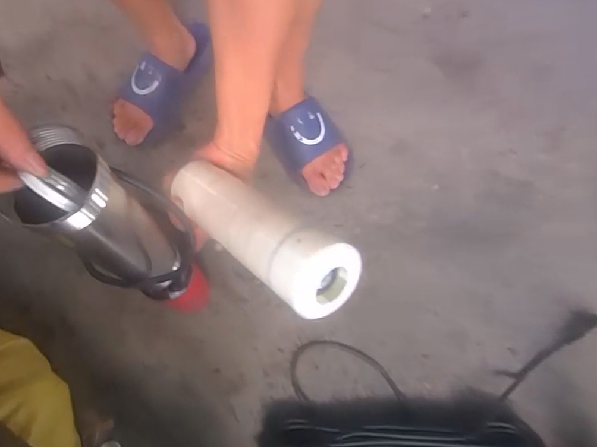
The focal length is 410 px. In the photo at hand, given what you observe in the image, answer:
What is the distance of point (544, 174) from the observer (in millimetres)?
768

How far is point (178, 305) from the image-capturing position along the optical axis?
0.652 meters

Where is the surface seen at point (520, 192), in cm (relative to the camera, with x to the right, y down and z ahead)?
(36.0, -5.0, 74.2)

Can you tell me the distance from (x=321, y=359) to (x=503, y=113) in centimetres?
57.3

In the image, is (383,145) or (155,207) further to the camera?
(383,145)

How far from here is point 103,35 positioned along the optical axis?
0.793m

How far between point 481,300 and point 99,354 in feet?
2.086

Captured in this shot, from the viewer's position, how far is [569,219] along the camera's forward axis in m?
0.783

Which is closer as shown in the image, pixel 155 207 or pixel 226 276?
pixel 155 207

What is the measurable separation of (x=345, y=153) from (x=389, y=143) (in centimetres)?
10.0

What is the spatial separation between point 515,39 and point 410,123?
0.290m

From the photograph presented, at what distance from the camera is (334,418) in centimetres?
62.6

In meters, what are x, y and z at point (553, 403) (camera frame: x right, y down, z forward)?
(0.363, 0.265, 0.650)

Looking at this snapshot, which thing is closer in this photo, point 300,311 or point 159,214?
point 300,311

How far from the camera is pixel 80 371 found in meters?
0.592

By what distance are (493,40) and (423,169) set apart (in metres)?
0.337

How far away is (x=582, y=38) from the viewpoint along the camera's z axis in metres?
0.873

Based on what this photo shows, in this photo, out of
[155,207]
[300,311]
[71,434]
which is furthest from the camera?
[71,434]

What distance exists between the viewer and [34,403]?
0.511 meters

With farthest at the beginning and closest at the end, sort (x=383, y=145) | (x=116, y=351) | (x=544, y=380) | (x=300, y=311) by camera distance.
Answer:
(x=383, y=145) > (x=544, y=380) > (x=116, y=351) > (x=300, y=311)

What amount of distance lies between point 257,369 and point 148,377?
17.4 centimetres

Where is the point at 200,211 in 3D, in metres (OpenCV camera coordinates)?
(-0.096, -0.012, 0.377)

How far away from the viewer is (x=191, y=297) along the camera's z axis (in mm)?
662
